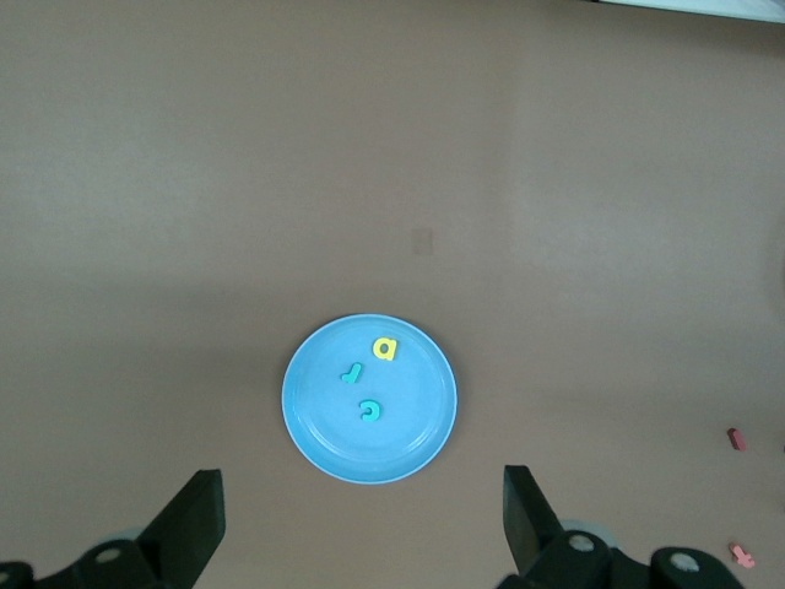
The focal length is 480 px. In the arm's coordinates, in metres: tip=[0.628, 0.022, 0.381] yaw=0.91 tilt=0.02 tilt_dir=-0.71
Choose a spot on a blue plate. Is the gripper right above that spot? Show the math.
Blue plate: at (369, 383)
Where the gripper would land: (387, 320)
Gap right in the image ≈ -0.023 m
Gap up in the image ≈ -0.076 m
Image right, in the arm's axes = (cos(yaw), sin(yaw)) = (cos(0.91), sin(0.91)) = (0.614, 0.790)
Image up, in the arm's axes = (-sin(yaw), cos(yaw)) = (-0.790, 0.614)
Move = gap right · image right + gap up · image up = -0.023 · (0.614, 0.790) + (-0.076) · (-0.790, 0.614) = (0.046, -0.065) m
Target = tip + move = (0.628, 0.022) + (0.046, -0.065) = (0.674, -0.043) m
Distance to move = √(0.046² + (-0.065)²) = 0.080 m
Lined up (within 0.02 m)? 0.080 ≥ 0.02, so no
